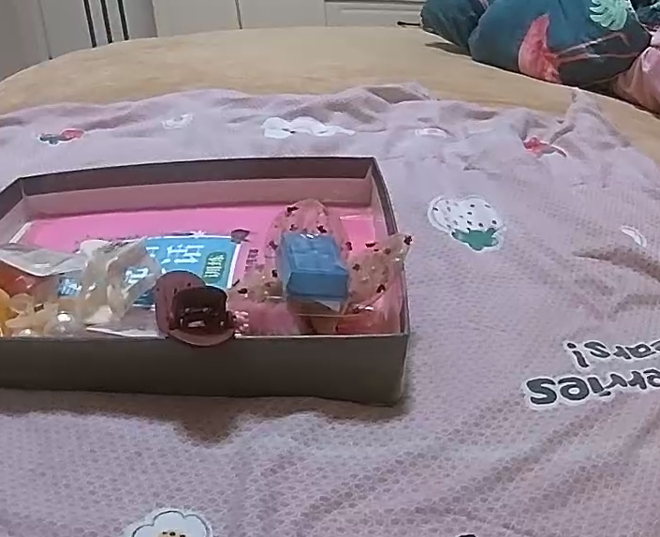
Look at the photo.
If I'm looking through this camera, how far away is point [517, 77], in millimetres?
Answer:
It's roughly 1073 millimetres from the lens.
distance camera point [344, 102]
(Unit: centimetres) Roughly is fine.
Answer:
Maybe 66 centimetres.
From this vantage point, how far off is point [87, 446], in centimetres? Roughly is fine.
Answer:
That's 23 centimetres.
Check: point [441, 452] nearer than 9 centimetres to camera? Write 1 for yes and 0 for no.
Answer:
0
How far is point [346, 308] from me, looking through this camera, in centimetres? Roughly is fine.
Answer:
Around 30 centimetres.
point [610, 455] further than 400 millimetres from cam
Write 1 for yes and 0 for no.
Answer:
0
